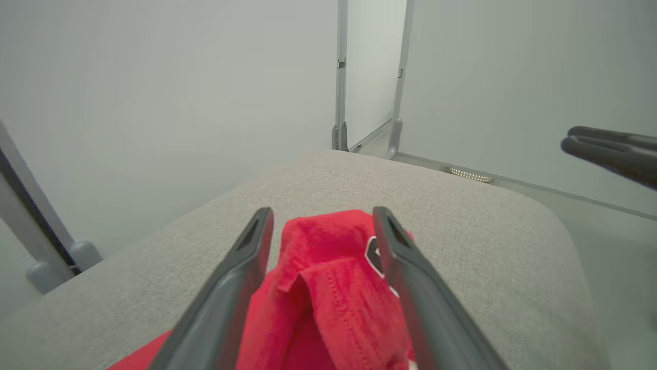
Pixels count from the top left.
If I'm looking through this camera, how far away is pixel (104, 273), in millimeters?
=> 272
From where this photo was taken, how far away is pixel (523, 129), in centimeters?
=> 83.3
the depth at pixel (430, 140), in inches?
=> 40.7
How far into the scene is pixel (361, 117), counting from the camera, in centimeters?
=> 128.8
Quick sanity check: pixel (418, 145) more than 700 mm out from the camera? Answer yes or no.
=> Yes
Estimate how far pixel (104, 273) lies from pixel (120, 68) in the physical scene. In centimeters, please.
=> 41.1
